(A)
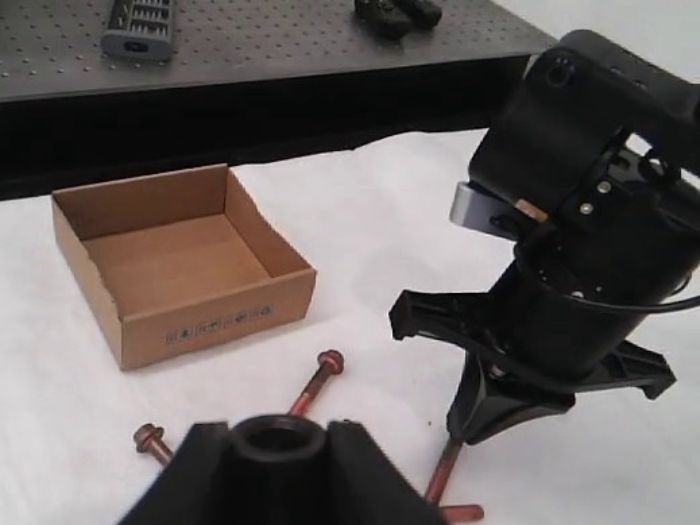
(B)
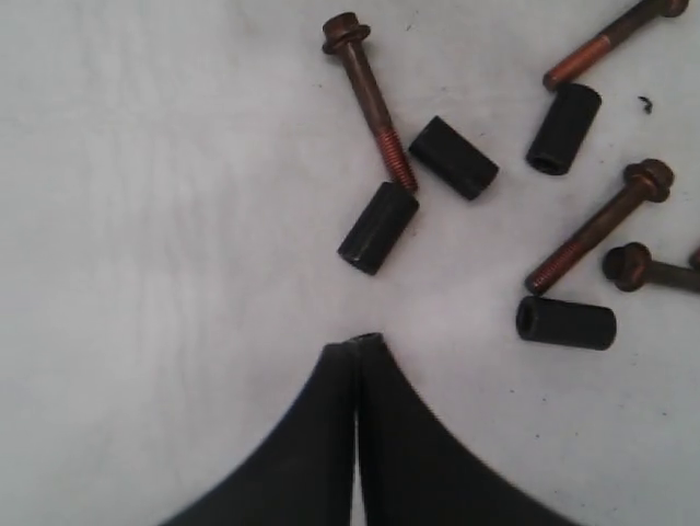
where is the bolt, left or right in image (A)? left
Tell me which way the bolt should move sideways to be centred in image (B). left
